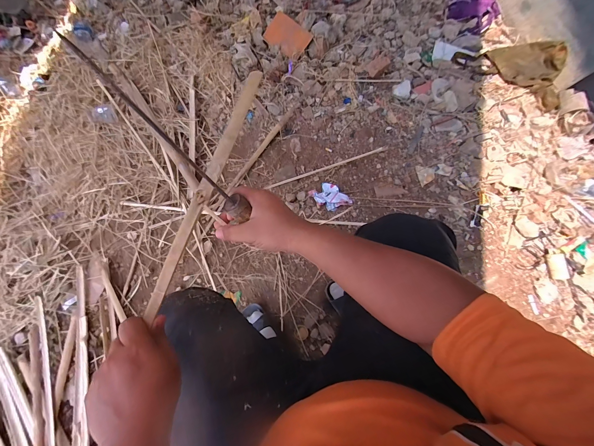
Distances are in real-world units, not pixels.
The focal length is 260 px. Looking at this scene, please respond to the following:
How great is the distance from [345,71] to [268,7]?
0.512m

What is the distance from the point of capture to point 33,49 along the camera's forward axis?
1189 millimetres

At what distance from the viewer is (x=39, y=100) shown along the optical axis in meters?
1.047

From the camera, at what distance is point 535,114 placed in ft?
3.033

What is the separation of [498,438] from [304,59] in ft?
3.877

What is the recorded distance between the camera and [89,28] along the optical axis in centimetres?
118.9

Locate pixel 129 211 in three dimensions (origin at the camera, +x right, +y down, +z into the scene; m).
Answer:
(-0.588, -0.039, 0.907)

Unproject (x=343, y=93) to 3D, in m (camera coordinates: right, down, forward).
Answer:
(0.184, -0.511, 1.023)

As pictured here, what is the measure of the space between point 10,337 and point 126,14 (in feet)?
4.509

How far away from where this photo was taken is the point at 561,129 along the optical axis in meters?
0.877

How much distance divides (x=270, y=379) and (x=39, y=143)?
1.224 m

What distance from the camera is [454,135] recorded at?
91.4cm

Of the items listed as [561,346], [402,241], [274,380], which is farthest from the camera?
[402,241]

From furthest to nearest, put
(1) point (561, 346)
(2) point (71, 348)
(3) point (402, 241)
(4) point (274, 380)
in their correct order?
1. (2) point (71, 348)
2. (3) point (402, 241)
3. (4) point (274, 380)
4. (1) point (561, 346)

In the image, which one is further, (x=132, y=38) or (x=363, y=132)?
(x=132, y=38)

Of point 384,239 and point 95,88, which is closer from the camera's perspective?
point 384,239

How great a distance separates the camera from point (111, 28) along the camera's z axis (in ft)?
3.873

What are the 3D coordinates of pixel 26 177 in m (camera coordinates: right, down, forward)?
(-1.029, -0.173, 0.987)

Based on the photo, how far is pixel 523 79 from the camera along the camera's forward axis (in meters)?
0.957

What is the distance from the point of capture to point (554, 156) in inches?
33.50

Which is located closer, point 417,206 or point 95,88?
point 417,206

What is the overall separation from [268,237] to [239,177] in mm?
626

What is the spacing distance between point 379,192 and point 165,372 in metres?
0.786
